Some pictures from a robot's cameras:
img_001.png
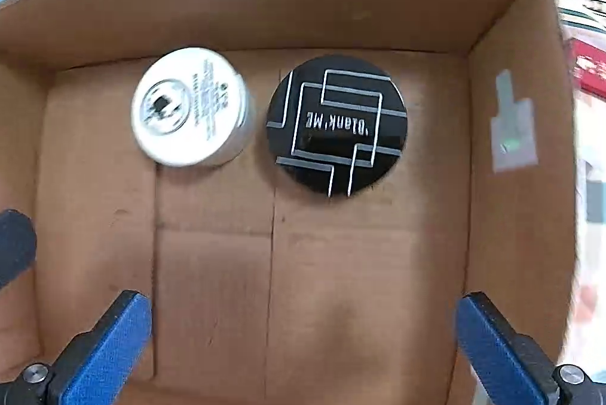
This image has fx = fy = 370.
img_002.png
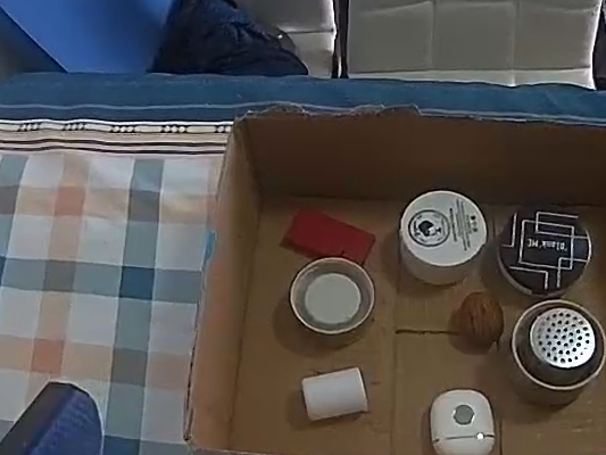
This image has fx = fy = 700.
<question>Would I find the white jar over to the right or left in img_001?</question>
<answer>left</answer>
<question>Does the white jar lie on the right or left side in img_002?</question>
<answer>right</answer>
